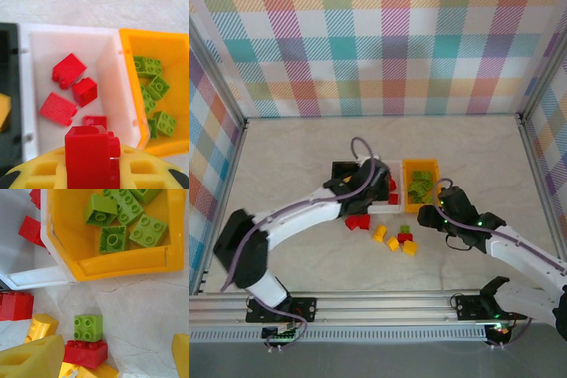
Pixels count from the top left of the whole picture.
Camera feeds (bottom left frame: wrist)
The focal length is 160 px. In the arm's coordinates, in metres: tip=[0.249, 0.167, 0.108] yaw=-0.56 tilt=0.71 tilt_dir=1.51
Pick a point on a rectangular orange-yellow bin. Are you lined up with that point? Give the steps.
Rectangular orange-yellow bin: at (125, 264)
Where the gripper would land if it went straight down: (148, 324)
Error right in the image ~ -0.014 m
Error up in the image ~ 0.064 m
Image right, in the arm's axes = (cos(yaw), sin(yaw)) = (cos(-0.56), sin(-0.56)) = (0.847, -0.531)
Image up, in the arm's axes = (-sin(yaw), cos(yaw)) = (0.531, 0.847)
Move = error right * image right + error up * image up = -0.014 * (0.847, -0.531) + 0.064 * (0.531, 0.847) = (0.022, 0.062) m
Target = tip + move = (0.249, 0.167) + (0.022, 0.062) = (0.271, 0.229) m
Distance to move = sqrt(0.022**2 + 0.062**2) = 0.066 m
Lined up (within 0.02 m)? 0.066 >= 0.02, so no
